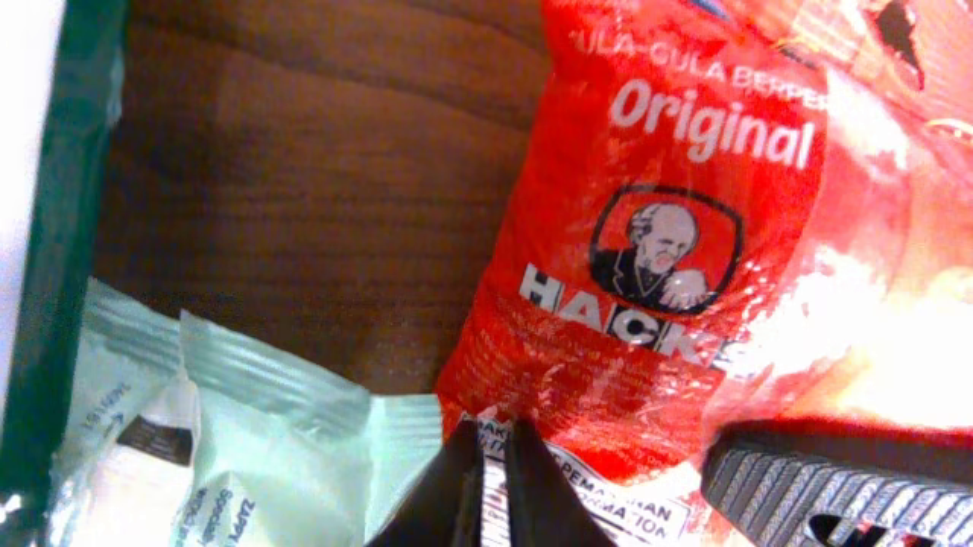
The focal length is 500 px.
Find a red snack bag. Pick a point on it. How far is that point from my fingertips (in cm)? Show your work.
Where the fingertips would meet: pixel (484, 448), depth ~ 9.5 cm
Red snack bag: pixel (701, 243), depth ~ 6.6 cm
Ahead = object depth - fingertip depth = 6.6 - 9.5 = -2.9 cm
Right of the fingertips ~ 2.9 cm
Down from the fingertips ~ -3.8 cm
Distance = sqrt(ahead**2 + right**2 + down**2) = sqrt((-2.9)**2 + 2.9**2 + (-3.8)**2) = 5.6 cm
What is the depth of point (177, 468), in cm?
6.6
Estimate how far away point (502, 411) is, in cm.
8.4
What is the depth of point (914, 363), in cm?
8.1
